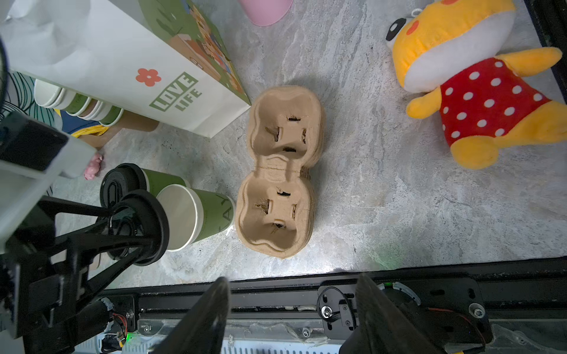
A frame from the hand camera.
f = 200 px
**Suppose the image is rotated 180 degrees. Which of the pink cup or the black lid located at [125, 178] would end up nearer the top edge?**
the black lid

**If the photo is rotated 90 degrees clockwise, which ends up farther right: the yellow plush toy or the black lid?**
the yellow plush toy

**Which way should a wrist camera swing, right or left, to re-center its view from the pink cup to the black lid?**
left

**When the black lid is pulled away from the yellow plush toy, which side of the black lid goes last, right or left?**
right

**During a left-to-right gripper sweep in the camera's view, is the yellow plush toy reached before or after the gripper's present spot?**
after

